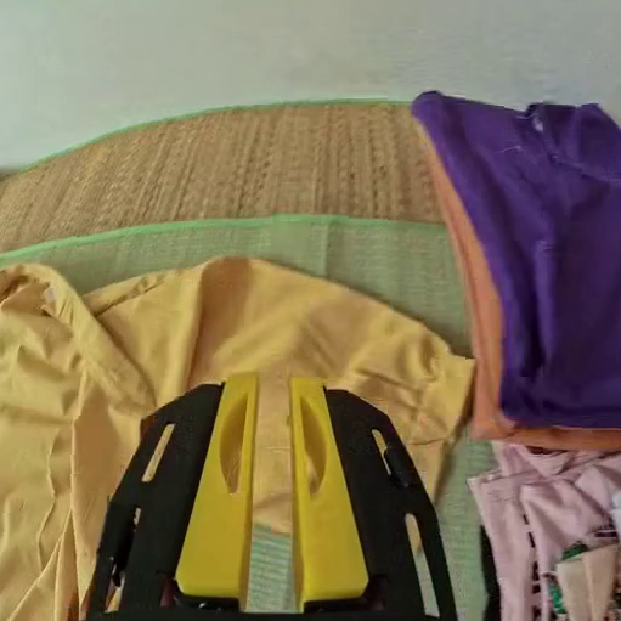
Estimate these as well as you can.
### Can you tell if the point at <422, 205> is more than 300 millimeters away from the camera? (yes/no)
Yes.

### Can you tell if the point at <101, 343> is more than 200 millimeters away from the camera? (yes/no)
Yes.

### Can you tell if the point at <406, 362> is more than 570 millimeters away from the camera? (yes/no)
No.

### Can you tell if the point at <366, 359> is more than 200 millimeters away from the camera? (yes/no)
Yes.

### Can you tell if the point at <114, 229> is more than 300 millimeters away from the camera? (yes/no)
Yes.

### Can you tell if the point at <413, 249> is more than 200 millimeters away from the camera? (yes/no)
Yes.

